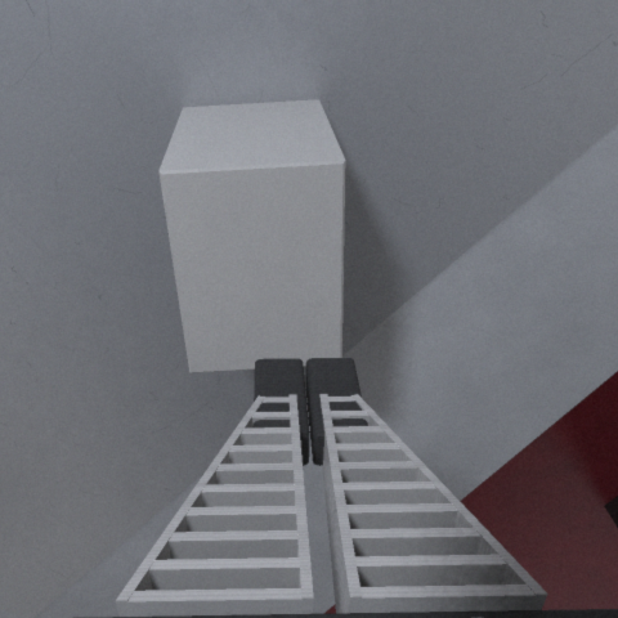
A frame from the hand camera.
**Question:** Along the gripper's forward direction, how far do the fingertips have left to the box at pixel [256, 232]? Use a full sentence.
**Answer:** Ignoring sideways offset, the box is ahead of the fingertips along the approach axis by 6.4 centimetres.

**Question:** How far up or down in the gripper frame must the TCP shift to be aligned with the box? Use a full sentence.
**Answer:** In the tool frame, the box's up/down displacement from the approach line is 0.5 centimetres up.

**Question:** The gripper needs to line up with the box; what side-to-side move does that take? Use a full sentence.
**Answer:** Seen from the wrist camera, the box is offset from the fingertips by 1.1 centimetres to the left.

**Question:** how much do i slide the jaws over and up or down so they're lined up on pixel [376, 7]
Use a full sentence.
**Answer:** Aiming the tool tip at pixel [376, 7] without moving forward requires 3.4 centimetres to the right and 6.0 centimetres up.

**Question:** hmm, pixel [137, 223]... left of my hand or right? Tell me briefly.
**Answer:** Measured against the claw, pixel [137, 223] lies left.

**Question:** please estimate depth for pixel [137, 223]
Use a full sentence.
**Answer:** Relative to the camera, pixel [137, 223] sits at a depth of 26.7 centimetres.

